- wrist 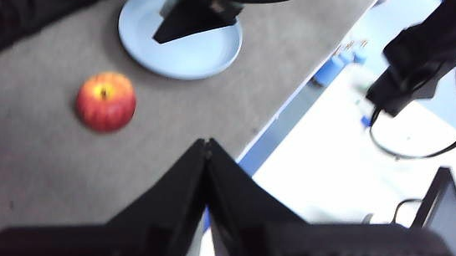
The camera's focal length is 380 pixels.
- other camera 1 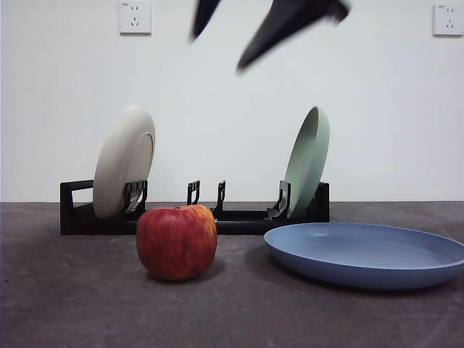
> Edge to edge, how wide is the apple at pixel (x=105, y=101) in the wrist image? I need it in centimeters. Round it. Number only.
8
